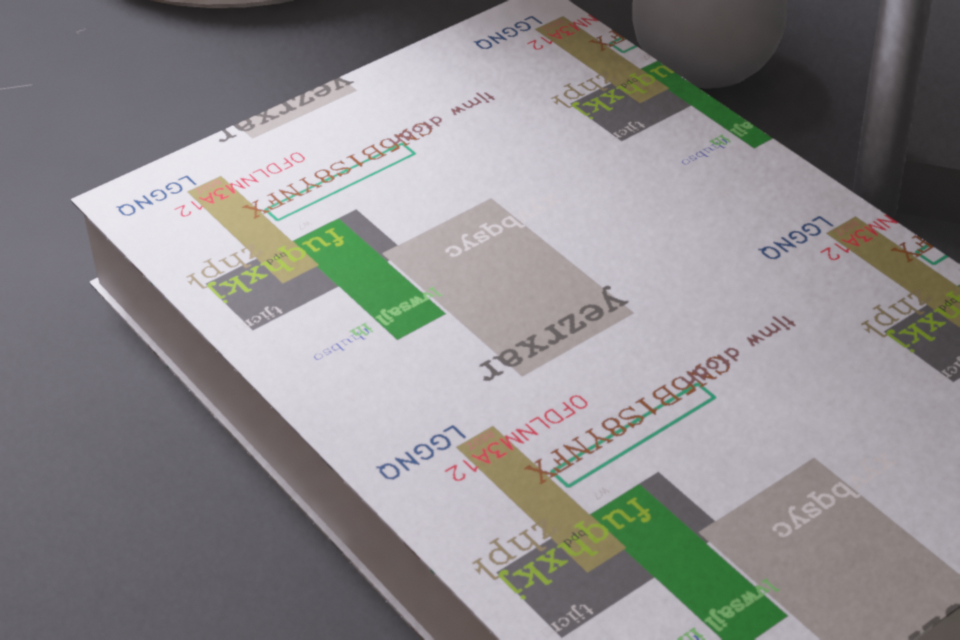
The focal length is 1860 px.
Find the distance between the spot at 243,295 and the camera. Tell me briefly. I'd say 0.426 m.
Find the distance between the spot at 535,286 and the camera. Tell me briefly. I'd say 0.426 m.
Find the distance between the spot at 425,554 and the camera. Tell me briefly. I'd say 0.369 m.
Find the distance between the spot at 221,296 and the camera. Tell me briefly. I'd say 0.426 m.
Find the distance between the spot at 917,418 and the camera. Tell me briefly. I'd say 0.393 m.
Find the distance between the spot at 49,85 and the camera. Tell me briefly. I'd say 0.535 m.
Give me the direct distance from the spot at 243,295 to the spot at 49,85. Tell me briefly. About 0.144 m apart.
